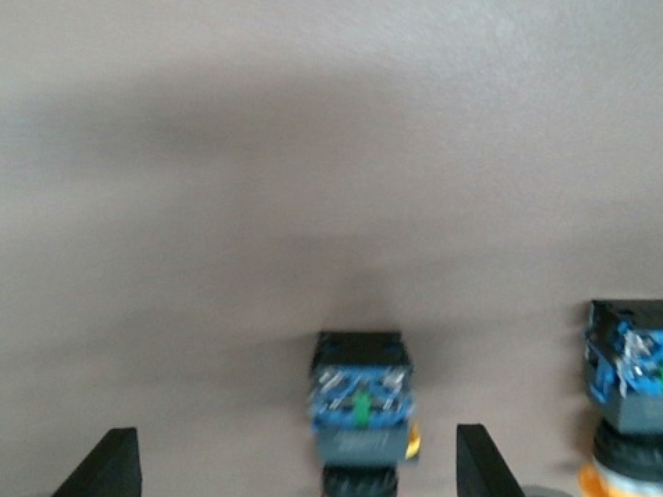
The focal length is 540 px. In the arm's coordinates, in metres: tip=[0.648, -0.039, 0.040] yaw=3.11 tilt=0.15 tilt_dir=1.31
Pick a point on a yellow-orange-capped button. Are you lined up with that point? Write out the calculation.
Yellow-orange-capped button: at (648, 411)
Spot straight below the gripper: (303, 395)
Offset right in the image: about 0.116 m
Offset up in the image: about -0.003 m
Image right, in the arm's axes = (cos(yaw), sin(yaw)) = (cos(3.11), sin(3.11)) = (-1.000, 0.032)
Image up, in the arm's axes = (-sin(yaw), cos(yaw)) = (-0.032, -1.000)
Move = offset right * image right + offset up * image up = 0.116 * (-1.000, 0.032) + (-0.003) * (-0.032, -1.000) = (-0.116, 0.007) m
Target = tip + move = (0.648, -0.039) + (-0.116, 0.007) = (0.532, -0.032) m
Distance to move = sqrt((-0.116)^2 + 0.007^2) = 0.116 m
Lined up (within 0.02 m)? 0.116 >= 0.02, so no
